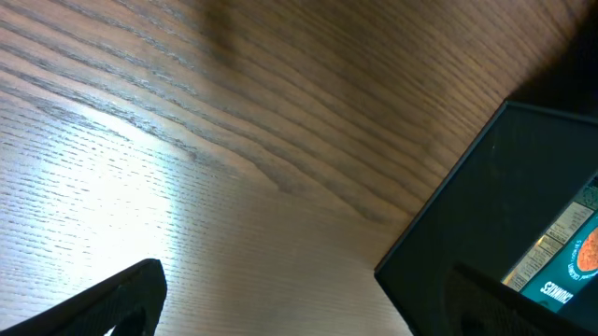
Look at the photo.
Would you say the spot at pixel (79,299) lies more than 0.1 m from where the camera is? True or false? false
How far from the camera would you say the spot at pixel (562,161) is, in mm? 192 mm
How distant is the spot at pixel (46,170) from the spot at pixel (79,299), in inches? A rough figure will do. 5 in
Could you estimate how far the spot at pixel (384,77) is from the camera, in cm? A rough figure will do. 20 cm
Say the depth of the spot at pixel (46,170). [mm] 164 mm
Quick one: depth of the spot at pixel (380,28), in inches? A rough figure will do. 7 in
